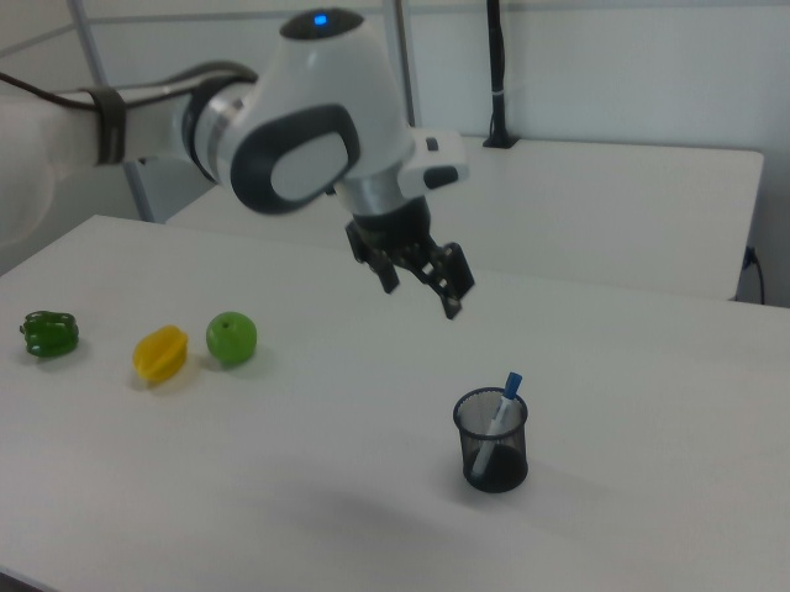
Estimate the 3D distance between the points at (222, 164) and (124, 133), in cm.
9.9
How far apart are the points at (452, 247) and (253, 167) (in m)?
0.235
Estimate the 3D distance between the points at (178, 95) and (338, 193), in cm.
16.4
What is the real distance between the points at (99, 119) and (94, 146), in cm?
2.3
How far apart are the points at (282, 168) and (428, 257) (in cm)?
21.5
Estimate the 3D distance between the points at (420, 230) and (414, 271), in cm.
5.5
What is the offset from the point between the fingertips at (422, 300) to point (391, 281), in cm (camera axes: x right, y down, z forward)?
-3.5, -2.1, 1.7
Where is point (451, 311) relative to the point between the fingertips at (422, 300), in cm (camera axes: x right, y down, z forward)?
2.9, 1.2, -4.1
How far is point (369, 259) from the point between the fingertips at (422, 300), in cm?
7.6
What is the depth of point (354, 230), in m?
0.807
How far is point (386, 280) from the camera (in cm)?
85.6
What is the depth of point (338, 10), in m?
0.610
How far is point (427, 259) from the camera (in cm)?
75.6
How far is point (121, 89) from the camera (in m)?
0.630
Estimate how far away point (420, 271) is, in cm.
77.0
